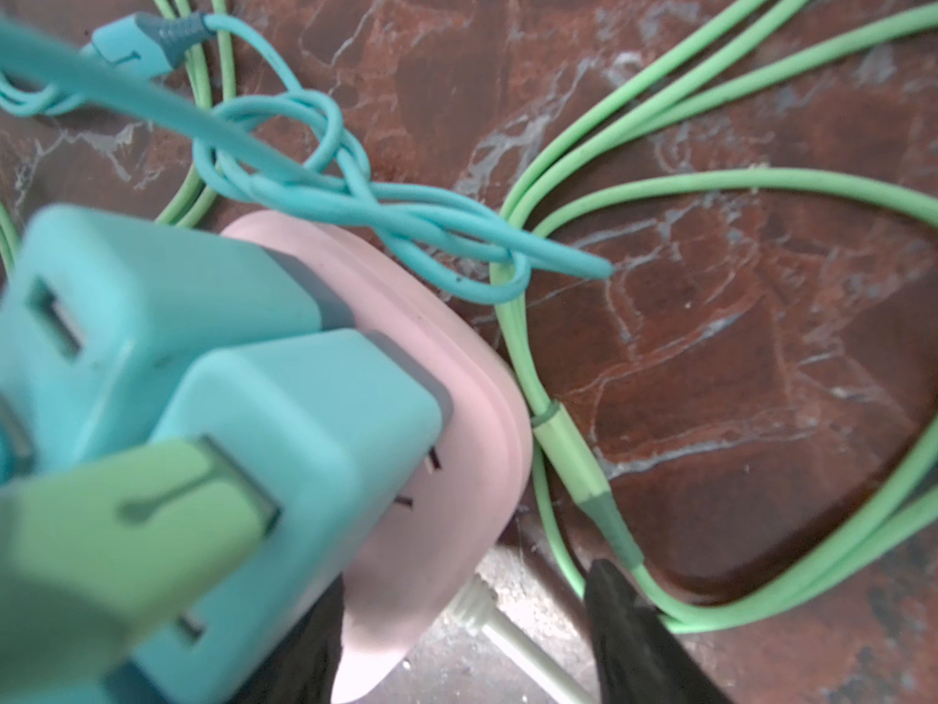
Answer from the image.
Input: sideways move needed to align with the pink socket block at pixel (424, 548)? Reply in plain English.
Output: Looks like 0.007 m left.
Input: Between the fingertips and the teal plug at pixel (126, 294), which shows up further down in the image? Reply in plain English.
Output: The fingertips are further down in the image.
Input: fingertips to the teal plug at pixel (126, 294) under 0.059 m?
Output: No.
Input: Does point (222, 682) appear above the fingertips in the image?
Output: No.
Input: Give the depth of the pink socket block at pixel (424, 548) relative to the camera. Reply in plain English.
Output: 0.090 m or so.
